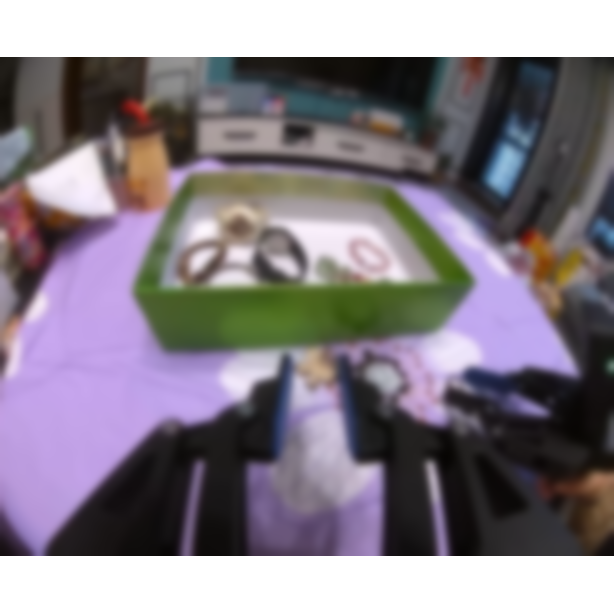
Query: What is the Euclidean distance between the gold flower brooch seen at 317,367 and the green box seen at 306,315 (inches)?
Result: 1.9 inches
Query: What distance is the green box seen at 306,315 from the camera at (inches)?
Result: 7.0 inches
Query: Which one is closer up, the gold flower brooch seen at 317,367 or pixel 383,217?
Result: the gold flower brooch seen at 317,367
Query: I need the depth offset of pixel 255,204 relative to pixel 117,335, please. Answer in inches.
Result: 5.0 inches
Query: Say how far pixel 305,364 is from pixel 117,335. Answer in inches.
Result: 6.9 inches
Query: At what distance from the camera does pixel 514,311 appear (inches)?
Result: 11.9 inches
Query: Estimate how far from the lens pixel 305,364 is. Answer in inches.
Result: 7.9 inches
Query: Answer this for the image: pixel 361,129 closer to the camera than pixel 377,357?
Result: no
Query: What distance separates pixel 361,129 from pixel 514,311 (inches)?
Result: 73.0 inches
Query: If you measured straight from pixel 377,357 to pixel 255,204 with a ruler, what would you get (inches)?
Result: 9.5 inches
